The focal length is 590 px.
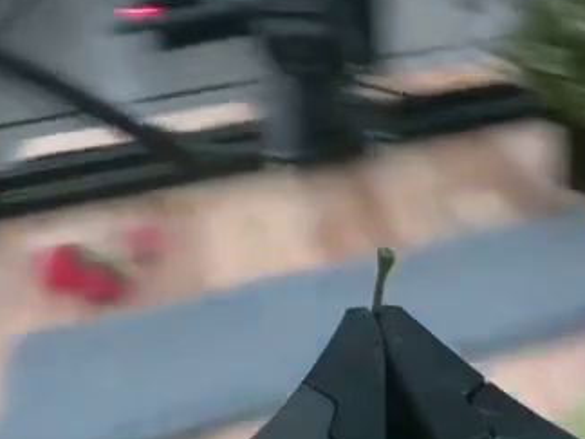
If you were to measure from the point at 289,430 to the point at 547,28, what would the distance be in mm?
430

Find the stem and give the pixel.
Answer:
[383, 277]

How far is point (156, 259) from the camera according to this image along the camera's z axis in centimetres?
52.0

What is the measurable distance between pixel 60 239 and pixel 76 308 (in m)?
0.113

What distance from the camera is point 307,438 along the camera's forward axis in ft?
0.197

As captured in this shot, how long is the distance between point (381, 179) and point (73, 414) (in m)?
0.340

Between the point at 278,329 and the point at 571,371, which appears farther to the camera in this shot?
the point at 278,329

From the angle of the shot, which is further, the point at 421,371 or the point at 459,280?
the point at 459,280

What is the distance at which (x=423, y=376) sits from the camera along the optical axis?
75 millimetres

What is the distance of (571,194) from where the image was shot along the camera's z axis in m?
0.509

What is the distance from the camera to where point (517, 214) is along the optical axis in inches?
19.61

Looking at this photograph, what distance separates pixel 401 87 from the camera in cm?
68.9

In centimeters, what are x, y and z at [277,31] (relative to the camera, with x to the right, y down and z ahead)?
(-1.4, -17.6, 55.0)

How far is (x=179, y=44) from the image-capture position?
36.72 inches

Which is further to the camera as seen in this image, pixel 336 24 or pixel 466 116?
pixel 466 116

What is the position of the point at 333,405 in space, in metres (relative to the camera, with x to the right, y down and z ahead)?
(0.005, 0.022, 0.067)

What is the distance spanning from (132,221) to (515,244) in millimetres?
351

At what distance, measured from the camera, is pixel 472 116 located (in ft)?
2.041
